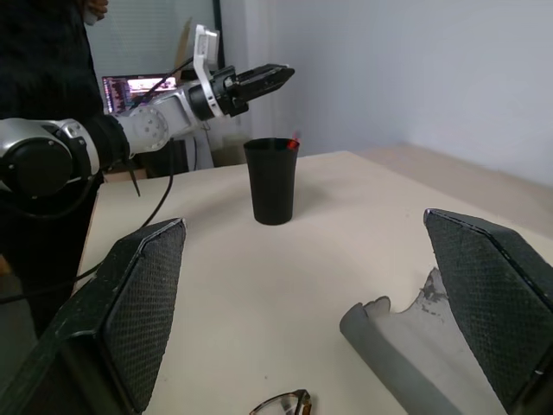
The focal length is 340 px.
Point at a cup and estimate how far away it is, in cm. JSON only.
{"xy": [270, 194], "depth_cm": 48.9}
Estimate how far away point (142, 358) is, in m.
0.068
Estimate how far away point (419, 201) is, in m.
0.581
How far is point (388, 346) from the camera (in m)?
0.258
